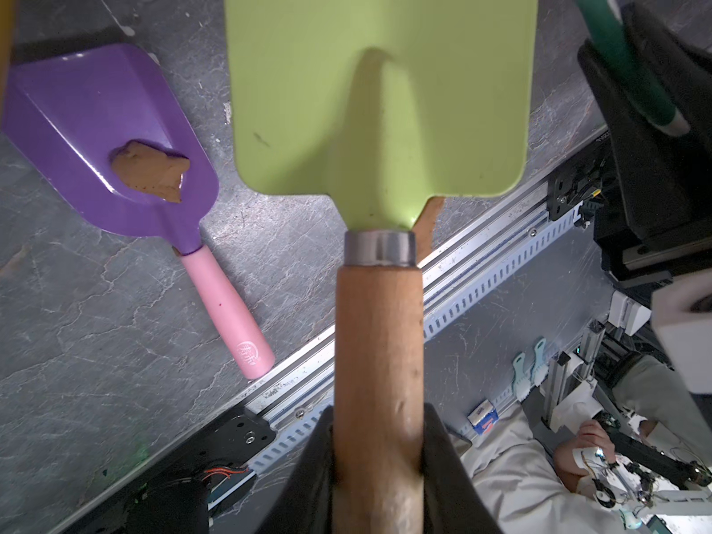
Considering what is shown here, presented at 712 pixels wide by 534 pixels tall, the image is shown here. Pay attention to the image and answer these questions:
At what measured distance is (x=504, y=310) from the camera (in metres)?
0.442

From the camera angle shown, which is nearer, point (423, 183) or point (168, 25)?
point (423, 183)

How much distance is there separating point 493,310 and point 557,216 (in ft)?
0.482

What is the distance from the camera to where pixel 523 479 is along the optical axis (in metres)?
0.812

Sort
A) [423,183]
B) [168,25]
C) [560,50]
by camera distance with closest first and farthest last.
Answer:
[423,183]
[168,25]
[560,50]

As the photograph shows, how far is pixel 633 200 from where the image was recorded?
0.117m

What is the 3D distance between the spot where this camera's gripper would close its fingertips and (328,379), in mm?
252

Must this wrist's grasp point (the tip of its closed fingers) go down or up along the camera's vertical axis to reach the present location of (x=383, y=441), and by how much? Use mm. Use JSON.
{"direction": "up", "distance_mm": 17}

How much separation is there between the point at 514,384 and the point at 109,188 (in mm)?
704

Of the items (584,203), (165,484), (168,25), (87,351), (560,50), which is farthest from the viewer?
(584,203)

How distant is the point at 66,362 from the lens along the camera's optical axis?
0.700ft

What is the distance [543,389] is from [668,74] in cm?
90.2

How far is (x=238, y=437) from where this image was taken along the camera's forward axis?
0.308 meters

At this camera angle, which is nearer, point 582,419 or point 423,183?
point 423,183

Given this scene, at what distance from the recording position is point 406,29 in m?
0.062

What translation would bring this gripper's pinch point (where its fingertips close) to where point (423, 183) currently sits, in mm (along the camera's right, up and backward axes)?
(9, 66, 27)

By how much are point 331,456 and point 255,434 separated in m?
0.293

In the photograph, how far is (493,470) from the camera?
2.735 ft

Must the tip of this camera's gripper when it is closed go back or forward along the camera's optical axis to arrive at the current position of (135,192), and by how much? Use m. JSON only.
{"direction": "forward", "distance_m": 0.078}

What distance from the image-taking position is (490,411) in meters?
0.584

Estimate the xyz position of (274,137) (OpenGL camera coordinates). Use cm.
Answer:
(-1.9, 2.9, -7.1)

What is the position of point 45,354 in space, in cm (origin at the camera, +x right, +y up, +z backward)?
(-19.4, -5.1, -20.6)

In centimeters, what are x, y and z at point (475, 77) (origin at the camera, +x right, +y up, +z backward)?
(2.6, 3.9, -6.2)

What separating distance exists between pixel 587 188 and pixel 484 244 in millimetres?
161

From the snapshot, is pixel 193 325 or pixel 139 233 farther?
pixel 193 325

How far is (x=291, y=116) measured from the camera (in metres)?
0.069

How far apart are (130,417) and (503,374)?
570mm
